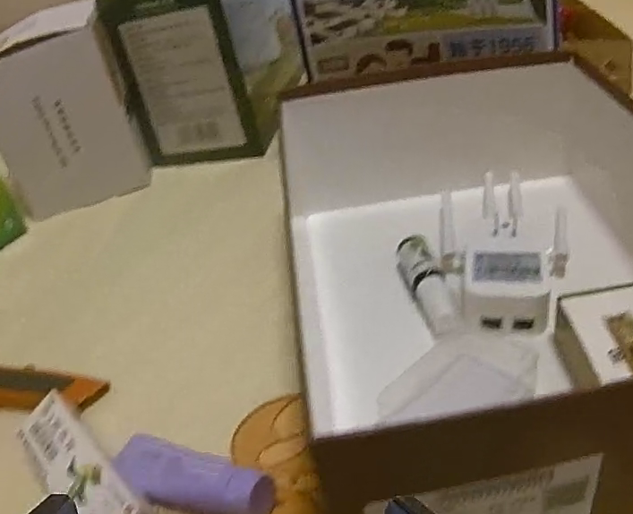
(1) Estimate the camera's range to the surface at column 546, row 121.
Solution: about 52.9 cm
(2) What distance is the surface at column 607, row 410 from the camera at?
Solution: about 23.1 cm
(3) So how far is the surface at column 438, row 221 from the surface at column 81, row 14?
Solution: about 39.1 cm
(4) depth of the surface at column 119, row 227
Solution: about 61.5 cm
